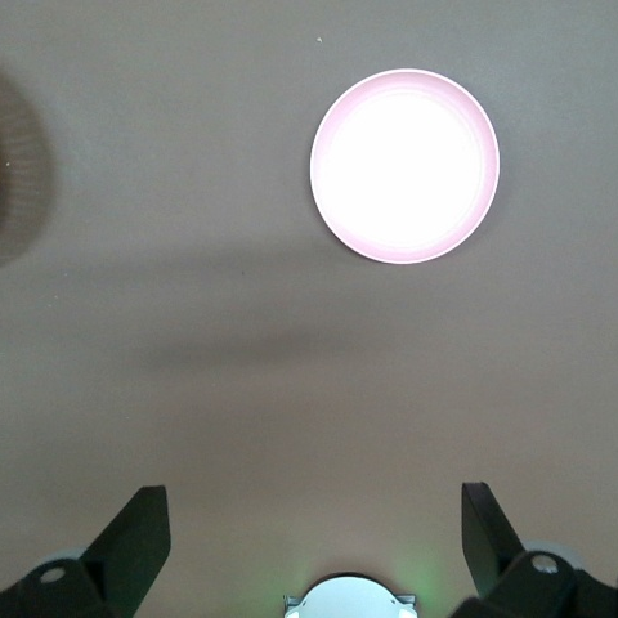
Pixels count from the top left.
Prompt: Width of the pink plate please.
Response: About 198 mm

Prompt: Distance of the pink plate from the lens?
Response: About 531 mm

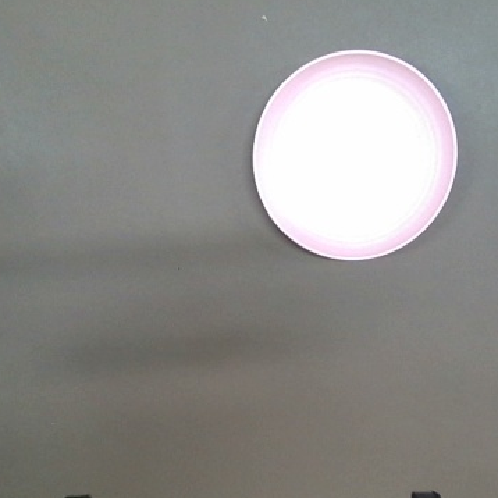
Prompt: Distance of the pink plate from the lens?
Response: About 531 mm

